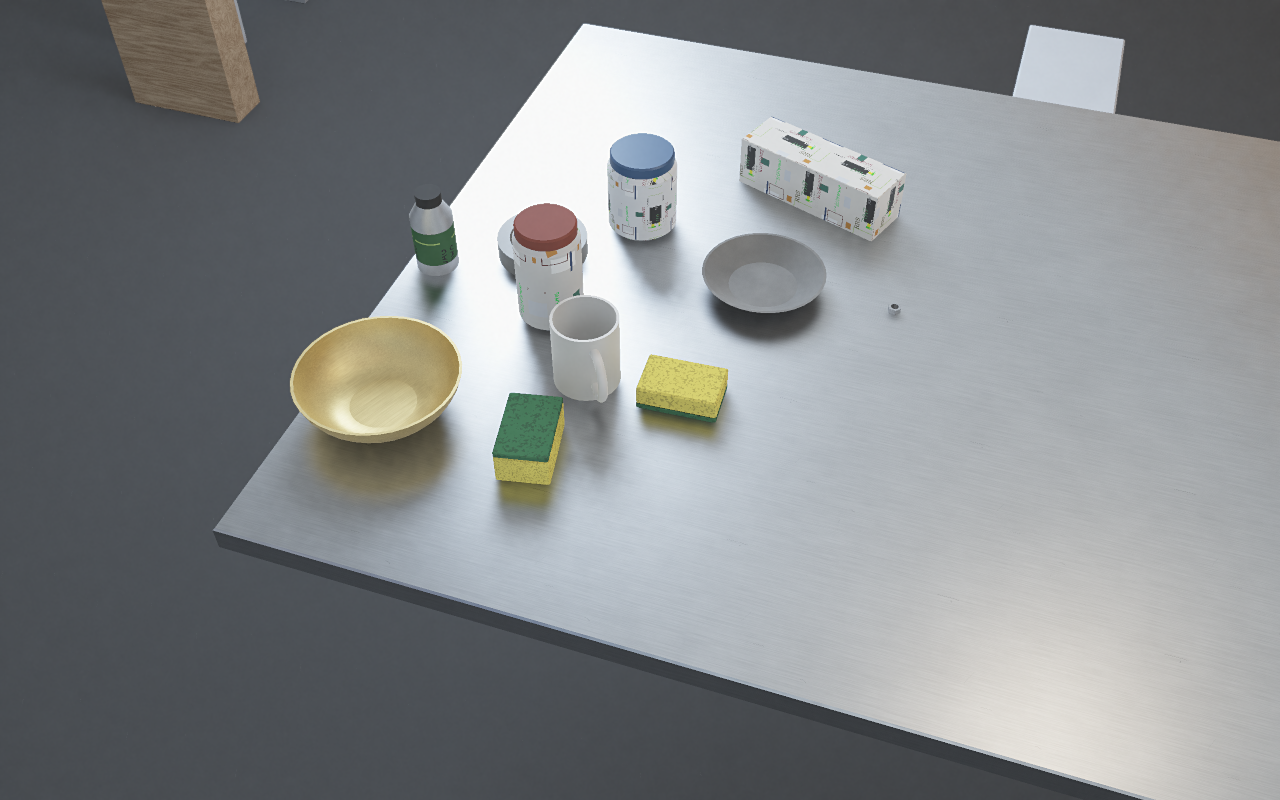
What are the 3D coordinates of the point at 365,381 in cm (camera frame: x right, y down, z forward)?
(-29.1, -2.0, 132.8)

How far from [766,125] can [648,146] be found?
184mm

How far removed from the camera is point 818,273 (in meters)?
1.42

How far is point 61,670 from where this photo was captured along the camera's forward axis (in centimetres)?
211.4

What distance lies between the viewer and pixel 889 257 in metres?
1.47

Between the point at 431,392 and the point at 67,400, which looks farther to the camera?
the point at 67,400

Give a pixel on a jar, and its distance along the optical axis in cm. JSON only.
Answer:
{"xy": [546, 260], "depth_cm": 130.9}

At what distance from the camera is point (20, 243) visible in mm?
2918

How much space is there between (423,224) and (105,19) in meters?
2.75

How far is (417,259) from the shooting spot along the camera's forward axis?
145.2 centimetres

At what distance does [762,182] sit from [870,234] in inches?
6.19

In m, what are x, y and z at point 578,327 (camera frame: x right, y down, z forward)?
(-0.065, -0.077, 1.329)

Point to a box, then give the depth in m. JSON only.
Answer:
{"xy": [821, 178], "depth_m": 1.487}

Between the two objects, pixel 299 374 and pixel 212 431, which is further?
pixel 212 431

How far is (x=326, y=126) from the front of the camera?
10.659 feet

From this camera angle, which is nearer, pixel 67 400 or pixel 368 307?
pixel 67 400

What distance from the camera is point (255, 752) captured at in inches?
78.97

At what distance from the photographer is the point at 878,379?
133.2 cm

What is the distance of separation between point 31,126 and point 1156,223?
9.369ft
